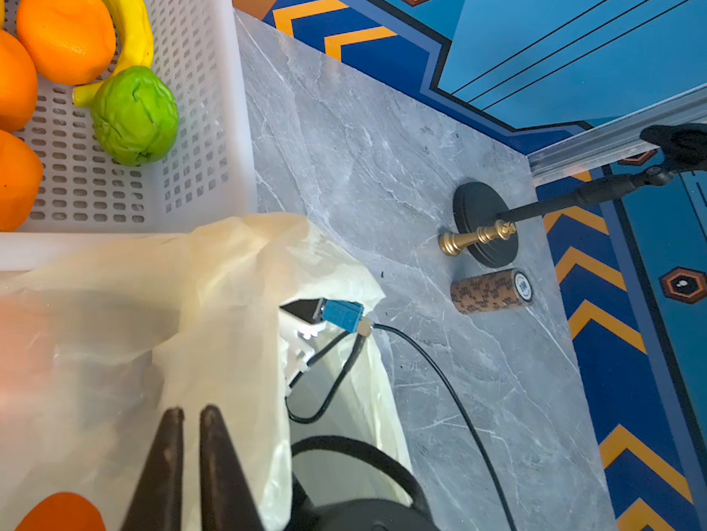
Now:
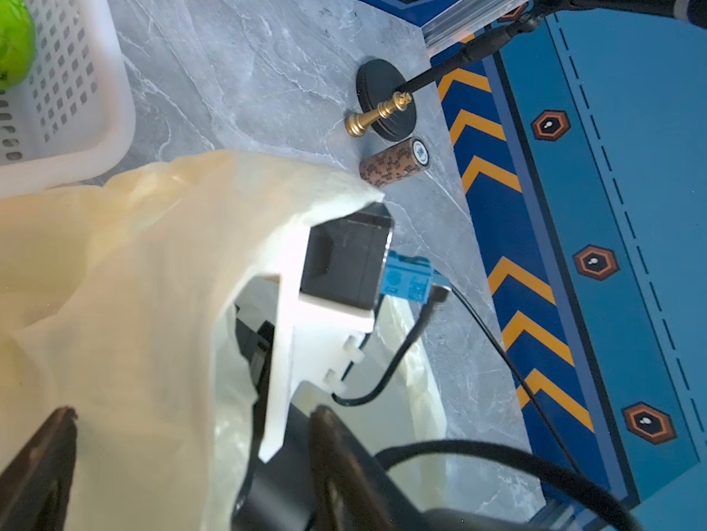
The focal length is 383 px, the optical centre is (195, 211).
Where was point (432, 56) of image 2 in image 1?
[539, 186]
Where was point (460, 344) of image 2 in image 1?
[560, 517]
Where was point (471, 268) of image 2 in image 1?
[577, 428]
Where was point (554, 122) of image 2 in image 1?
[690, 282]
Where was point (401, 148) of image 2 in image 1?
[501, 277]
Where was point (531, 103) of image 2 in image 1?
[661, 257]
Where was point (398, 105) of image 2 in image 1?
[501, 233]
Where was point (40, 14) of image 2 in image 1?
[185, 110]
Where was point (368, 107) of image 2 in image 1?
[464, 229]
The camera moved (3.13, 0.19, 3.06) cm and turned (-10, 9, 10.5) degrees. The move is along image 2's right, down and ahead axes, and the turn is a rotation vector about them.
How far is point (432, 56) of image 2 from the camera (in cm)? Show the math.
In image 1: (539, 186)
Lens distortion: small, but non-square pixels can throw off triangulation
Depth by eye ≈ 73.5 cm
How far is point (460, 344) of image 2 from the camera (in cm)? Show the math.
In image 1: (560, 517)
Lens distortion: small, but non-square pixels can throw off triangulation
Depth by eye ≈ 52.0 cm
